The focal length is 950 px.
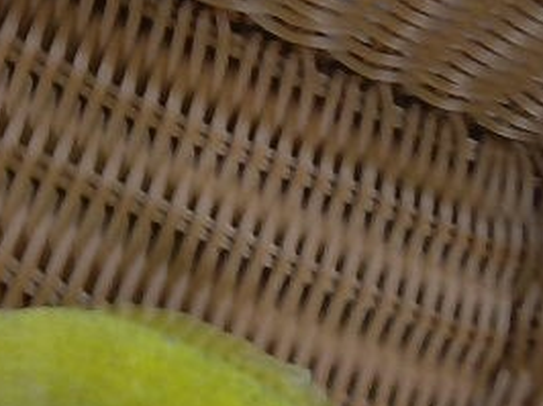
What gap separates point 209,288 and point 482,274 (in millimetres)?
69

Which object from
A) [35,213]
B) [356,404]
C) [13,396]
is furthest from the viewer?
[356,404]

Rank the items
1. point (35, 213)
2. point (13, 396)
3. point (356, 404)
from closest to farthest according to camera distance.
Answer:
point (13, 396), point (35, 213), point (356, 404)

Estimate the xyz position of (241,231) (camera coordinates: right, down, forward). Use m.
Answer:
(-0.007, 0.006, 0.217)

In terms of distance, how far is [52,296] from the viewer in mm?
206

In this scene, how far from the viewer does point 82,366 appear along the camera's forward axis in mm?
119

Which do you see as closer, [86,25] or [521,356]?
[86,25]

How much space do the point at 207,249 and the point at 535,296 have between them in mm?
83

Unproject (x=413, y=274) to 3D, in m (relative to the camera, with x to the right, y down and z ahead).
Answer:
(0.034, 0.017, 0.229)

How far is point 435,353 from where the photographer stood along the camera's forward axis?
231 mm

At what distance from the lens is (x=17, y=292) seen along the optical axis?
204 mm

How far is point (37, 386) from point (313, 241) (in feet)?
0.361

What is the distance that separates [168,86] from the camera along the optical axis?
214 millimetres

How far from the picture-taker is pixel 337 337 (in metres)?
0.224

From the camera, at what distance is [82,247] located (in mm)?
208

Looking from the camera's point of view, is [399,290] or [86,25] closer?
[86,25]

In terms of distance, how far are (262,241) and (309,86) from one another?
0.038 meters

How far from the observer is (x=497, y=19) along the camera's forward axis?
19.3 centimetres

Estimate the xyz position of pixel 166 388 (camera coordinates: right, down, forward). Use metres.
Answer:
(-0.013, 0.023, 0.119)

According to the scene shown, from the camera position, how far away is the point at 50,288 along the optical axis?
0.205m

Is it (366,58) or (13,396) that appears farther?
(366,58)

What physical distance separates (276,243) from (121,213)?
0.037 metres

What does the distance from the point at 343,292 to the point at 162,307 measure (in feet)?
0.140
